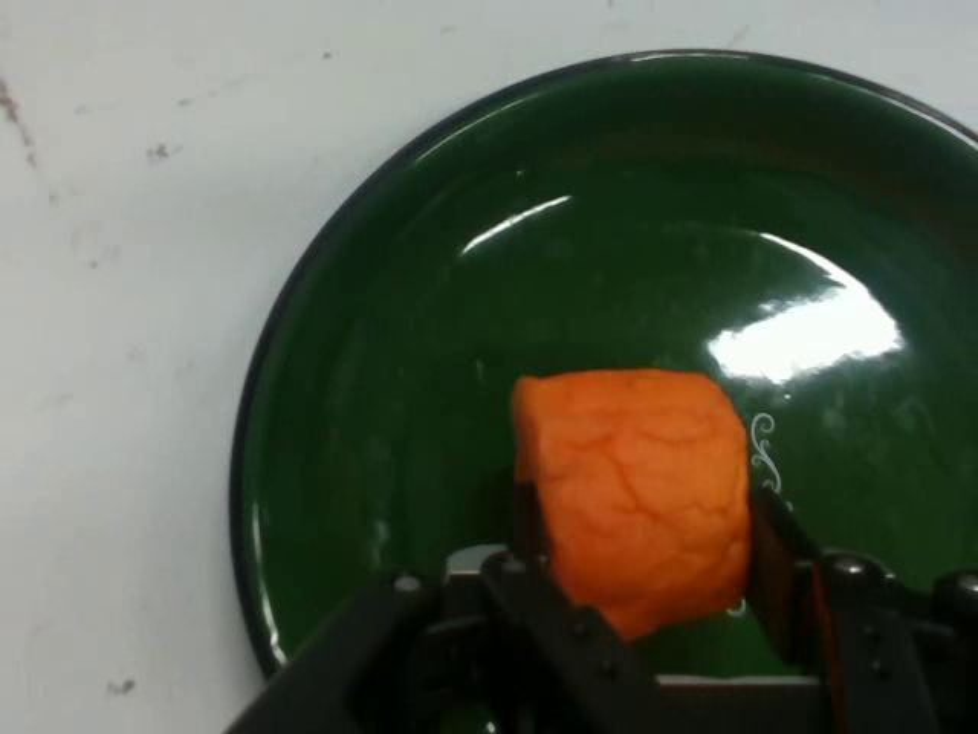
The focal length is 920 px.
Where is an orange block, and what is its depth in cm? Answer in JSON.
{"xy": [634, 493], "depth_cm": 17.8}
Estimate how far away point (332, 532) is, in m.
0.24
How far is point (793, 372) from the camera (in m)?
0.25
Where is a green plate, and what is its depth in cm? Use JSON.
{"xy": [398, 383], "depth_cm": 25.9}
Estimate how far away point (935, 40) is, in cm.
28.2
